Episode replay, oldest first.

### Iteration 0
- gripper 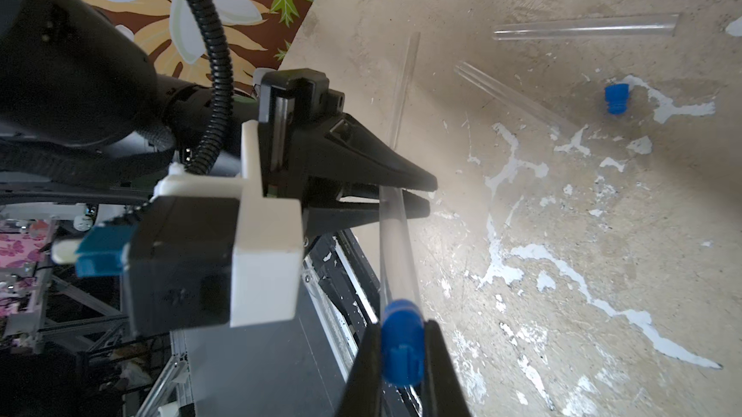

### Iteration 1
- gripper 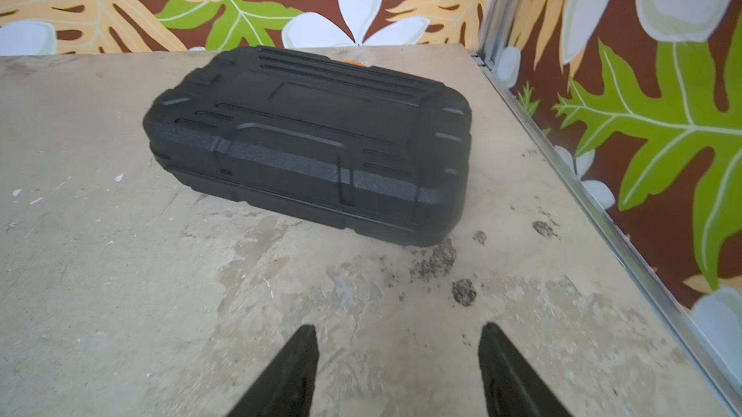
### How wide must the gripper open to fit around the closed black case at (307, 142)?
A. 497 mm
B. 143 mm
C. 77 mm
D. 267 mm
B. 143 mm

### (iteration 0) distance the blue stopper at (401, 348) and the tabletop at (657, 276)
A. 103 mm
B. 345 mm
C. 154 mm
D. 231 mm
D. 231 mm

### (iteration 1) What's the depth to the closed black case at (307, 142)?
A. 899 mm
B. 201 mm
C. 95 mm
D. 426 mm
B. 201 mm

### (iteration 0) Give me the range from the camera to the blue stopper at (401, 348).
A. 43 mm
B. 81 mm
B. 81 mm

